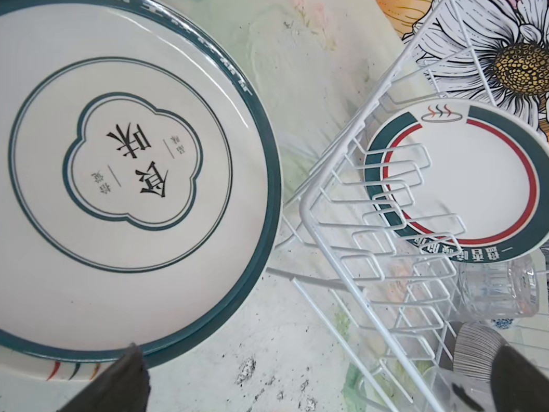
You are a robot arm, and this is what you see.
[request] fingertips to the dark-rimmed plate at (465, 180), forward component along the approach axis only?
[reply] 23.4cm.
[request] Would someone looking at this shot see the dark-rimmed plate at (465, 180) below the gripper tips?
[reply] No.
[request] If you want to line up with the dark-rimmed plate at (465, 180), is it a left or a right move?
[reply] Right, that's it.
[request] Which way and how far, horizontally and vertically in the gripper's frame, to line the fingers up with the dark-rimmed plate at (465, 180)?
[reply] It's 14.1cm right and 7.1cm down.
